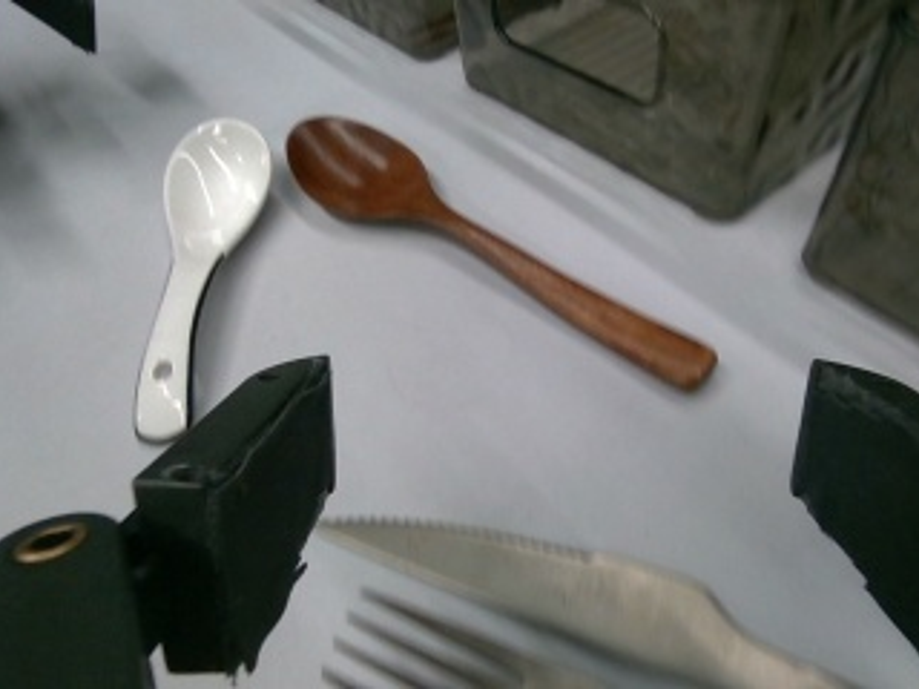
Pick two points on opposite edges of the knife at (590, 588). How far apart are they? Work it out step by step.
Physical size ≈ 1.8 cm
Endpoints: (575, 635), (601, 556)
Size in pixels = sqrt((601 - 575)^2 + (635 - 556)^2) = 83 px
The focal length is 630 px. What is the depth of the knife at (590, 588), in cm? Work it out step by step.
Distance from the camera = focal length * physical size / size in pixels = 630 * 1.8 / 83 = 13.7 cm
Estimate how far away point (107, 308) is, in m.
0.22
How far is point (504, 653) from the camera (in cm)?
13.7
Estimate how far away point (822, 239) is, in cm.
18.2
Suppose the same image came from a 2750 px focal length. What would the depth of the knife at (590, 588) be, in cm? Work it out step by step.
Distance from the camera = focal length * physical size / size in pixels = 2750 * 1.8 / 83 = 59.6 cm
